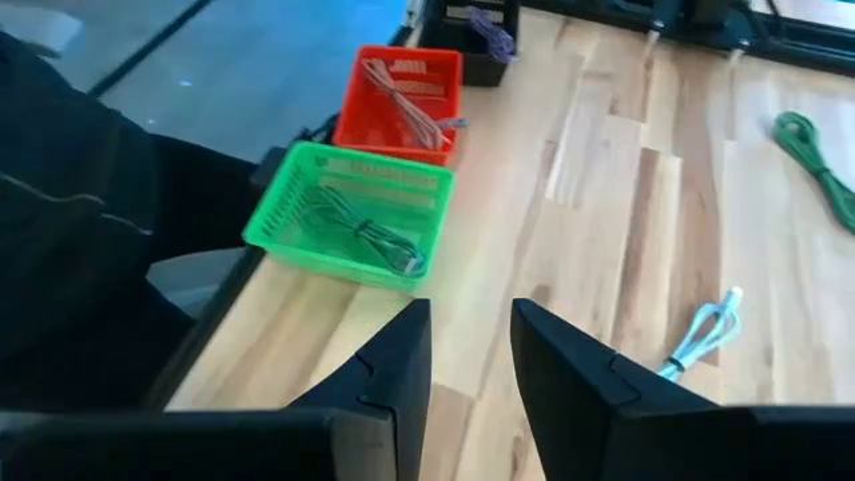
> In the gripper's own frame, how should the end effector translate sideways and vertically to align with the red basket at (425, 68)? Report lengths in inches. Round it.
left: 1, up: 3
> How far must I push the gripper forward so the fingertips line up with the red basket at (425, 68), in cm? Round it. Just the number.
42
